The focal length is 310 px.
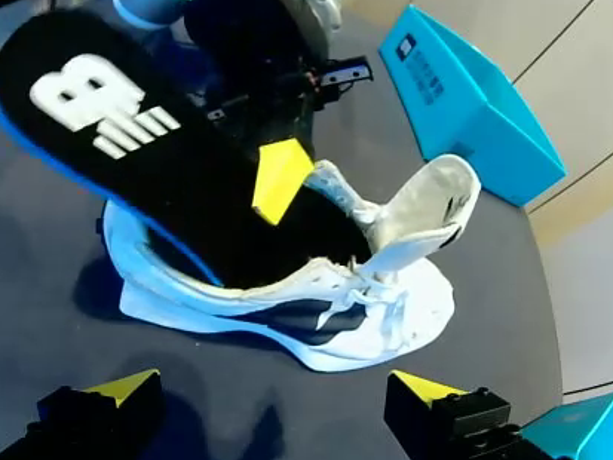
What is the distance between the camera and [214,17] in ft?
0.52

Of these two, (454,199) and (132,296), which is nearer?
(454,199)

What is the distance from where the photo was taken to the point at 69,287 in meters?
0.19

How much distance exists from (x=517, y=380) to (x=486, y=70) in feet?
2.29

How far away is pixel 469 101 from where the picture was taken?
0.37 meters

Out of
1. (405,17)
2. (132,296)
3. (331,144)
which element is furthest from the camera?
(405,17)

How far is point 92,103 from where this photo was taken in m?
0.09

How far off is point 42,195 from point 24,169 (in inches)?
1.75

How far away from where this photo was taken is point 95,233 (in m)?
0.21

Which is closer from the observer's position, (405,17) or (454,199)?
(454,199)

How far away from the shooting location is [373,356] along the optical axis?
22.4cm

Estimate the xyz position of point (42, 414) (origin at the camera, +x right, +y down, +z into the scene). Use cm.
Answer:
(-7.5, 5.1, 5.3)

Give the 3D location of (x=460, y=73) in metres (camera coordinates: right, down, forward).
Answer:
(0.233, -0.237, 0.385)

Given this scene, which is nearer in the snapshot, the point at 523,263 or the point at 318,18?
the point at 318,18

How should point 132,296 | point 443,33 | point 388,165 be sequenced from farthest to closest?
point 443,33
point 388,165
point 132,296

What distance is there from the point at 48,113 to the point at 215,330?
0.590 ft

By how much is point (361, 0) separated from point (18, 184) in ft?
5.85

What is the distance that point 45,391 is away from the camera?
0.14 m

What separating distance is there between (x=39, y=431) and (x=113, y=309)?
0.542ft

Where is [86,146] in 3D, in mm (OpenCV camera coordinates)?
(-73, -31, 85)

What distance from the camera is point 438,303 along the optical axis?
246mm

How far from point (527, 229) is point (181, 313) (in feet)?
2.14

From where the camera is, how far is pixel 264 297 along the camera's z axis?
0.508ft
